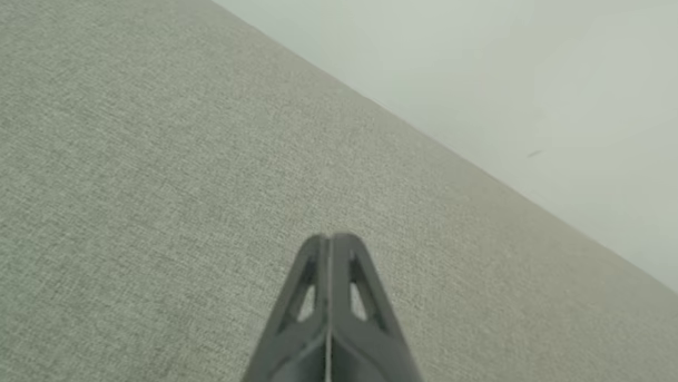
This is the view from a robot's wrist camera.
Operator: For this image, determine the depth of the spot at pixel (590,149).
Robot: Approximately 648 mm.
Operator: For this image, determine the depth of the spot at pixel (155,97).
Robot: Approximately 279 mm.
Operator: For this image, determine the depth of the spot at pixel (321,60).
Robot: Approximately 621 mm.
Operator: For this image, determine the depth of the spot at pixel (647,157).
Robot: Approximately 646 mm.
Operator: For this image, determine the depth of the spot at pixel (246,253).
Robot: Approximately 230 mm.
